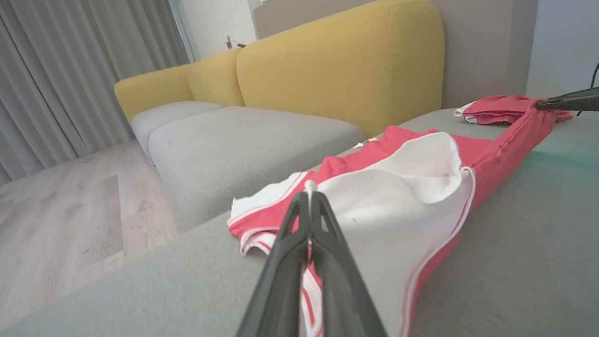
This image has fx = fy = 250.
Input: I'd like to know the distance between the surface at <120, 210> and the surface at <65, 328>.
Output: 4.4 ft or so.
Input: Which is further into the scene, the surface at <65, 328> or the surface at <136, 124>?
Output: The surface at <136, 124> lies farther out.
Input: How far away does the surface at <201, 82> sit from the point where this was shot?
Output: That's 7.1 ft.
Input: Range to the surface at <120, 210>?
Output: Around 4.5 ft.
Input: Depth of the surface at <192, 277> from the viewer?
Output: Roughly 0.9 ft.
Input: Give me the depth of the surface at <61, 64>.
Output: Approximately 8.6 ft.
